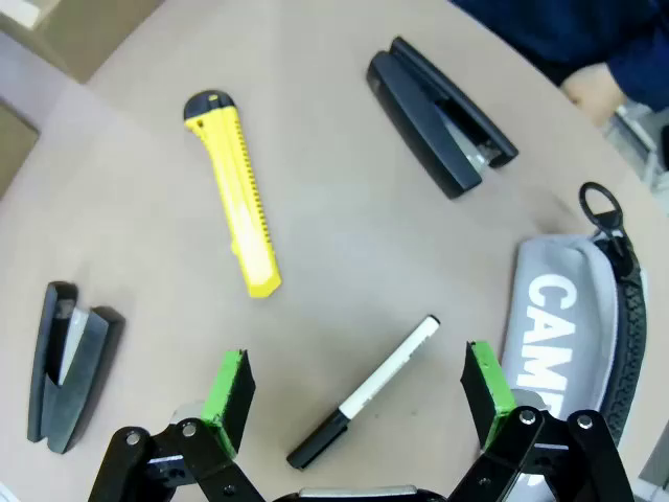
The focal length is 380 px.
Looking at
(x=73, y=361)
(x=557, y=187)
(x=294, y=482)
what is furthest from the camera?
(x=557, y=187)

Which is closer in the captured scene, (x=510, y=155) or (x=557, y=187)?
(x=510, y=155)

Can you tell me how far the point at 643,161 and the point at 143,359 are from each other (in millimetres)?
2085

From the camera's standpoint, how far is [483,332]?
25.3cm

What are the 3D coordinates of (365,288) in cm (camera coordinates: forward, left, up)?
(24.7, -2.0, -1.9)

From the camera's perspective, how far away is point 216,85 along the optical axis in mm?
250

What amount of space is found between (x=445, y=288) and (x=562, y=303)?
0.084 m

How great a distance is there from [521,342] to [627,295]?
84mm

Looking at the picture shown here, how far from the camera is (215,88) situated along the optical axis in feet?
0.821

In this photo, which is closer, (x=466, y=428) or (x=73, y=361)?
(x=73, y=361)

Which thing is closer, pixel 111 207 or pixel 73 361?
pixel 73 361

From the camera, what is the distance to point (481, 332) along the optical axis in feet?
0.829

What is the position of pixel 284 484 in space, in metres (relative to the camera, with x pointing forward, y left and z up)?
(0.228, 0.034, -0.154)

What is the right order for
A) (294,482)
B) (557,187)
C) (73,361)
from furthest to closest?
1. (557,187)
2. (294,482)
3. (73,361)

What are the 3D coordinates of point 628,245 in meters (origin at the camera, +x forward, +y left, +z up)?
(0.191, -0.187, 0.009)

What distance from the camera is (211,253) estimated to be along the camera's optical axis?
0.239 metres

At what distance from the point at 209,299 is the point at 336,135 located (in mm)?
140

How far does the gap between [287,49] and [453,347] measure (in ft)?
0.822

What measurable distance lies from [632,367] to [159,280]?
306mm

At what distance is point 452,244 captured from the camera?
10.11 inches

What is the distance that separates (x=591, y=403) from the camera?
0.190 meters

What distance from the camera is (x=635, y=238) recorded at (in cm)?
28.0

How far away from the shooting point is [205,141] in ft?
0.764
